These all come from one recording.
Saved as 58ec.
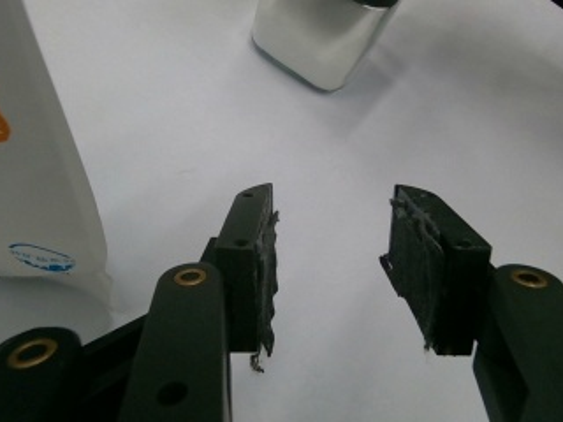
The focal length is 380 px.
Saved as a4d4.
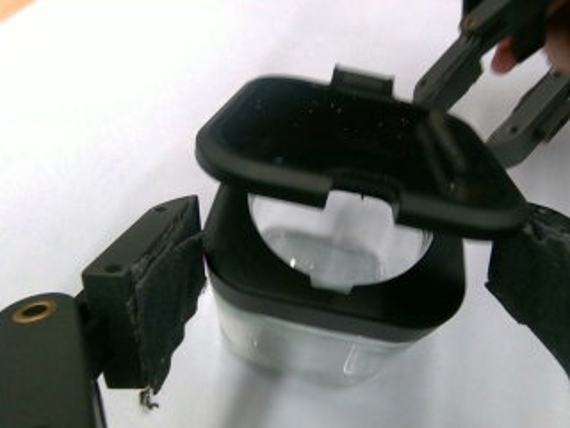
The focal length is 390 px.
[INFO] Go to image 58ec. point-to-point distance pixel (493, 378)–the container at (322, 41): 202 mm
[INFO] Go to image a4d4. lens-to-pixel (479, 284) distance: 193 mm
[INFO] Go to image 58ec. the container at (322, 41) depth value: 222 mm
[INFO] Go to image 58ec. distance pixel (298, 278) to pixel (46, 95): 140 mm
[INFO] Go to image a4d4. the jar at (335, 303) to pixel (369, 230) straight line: 116 mm
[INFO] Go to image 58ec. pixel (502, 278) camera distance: 71 mm
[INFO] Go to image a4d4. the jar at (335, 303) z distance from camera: 97 mm
